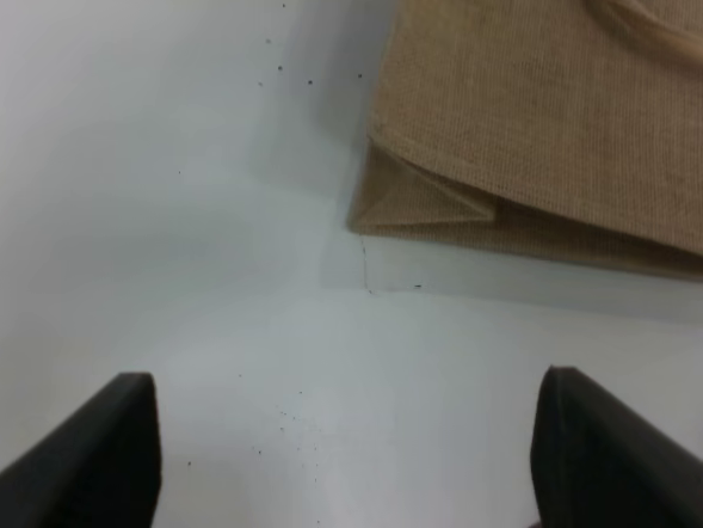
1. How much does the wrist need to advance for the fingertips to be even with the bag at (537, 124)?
The bag at (537, 124): 29.1cm.
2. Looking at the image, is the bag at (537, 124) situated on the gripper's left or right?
Right!
